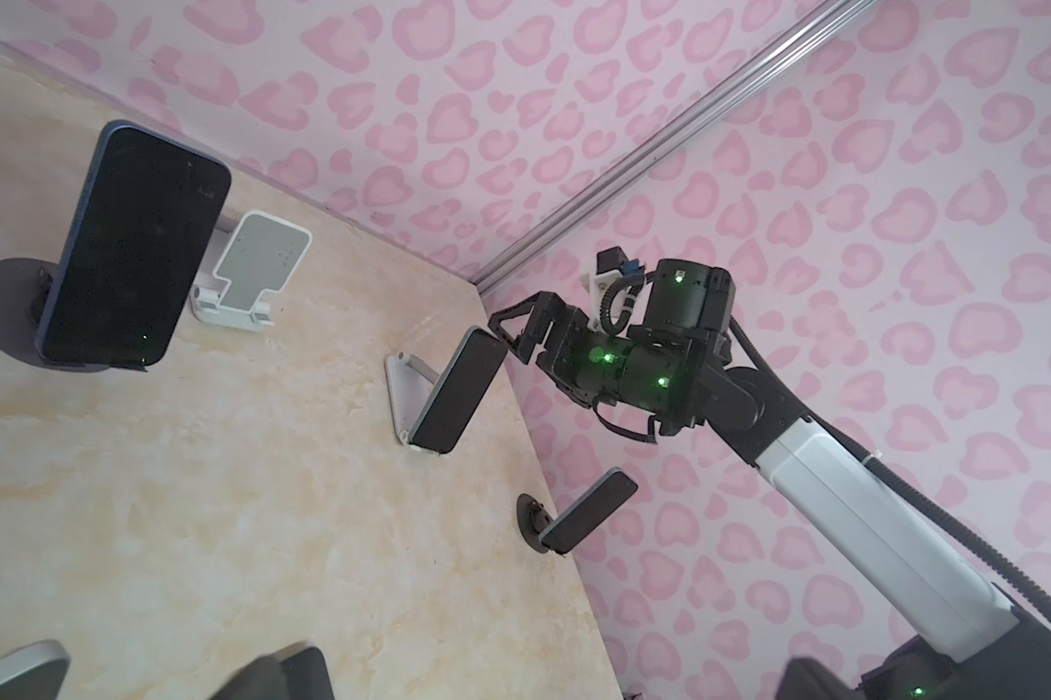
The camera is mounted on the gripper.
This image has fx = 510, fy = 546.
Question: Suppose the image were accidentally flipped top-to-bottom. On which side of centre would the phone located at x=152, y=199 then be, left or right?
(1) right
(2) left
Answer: 2

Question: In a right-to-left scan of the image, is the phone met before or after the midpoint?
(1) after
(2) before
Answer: 1

